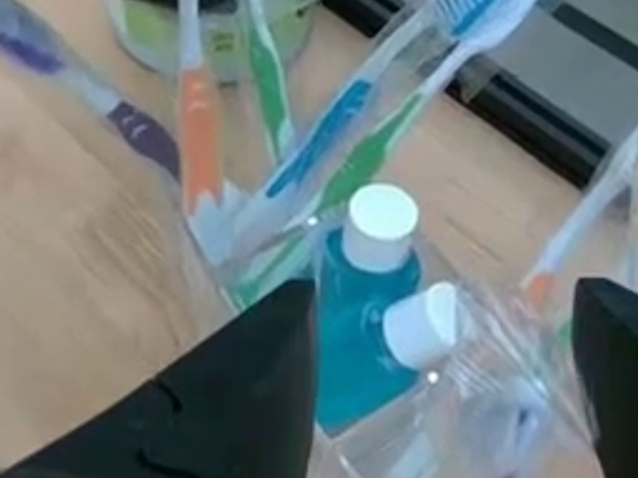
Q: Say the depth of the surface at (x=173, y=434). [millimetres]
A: 66 millimetres
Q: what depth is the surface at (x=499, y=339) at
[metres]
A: 0.232 metres
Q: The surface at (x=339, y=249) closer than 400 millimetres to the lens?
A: yes
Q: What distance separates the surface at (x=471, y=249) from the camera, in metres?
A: 0.369 metres
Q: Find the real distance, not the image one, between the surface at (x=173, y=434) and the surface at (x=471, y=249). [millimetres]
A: 314 millimetres
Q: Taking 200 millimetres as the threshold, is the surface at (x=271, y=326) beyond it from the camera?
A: no
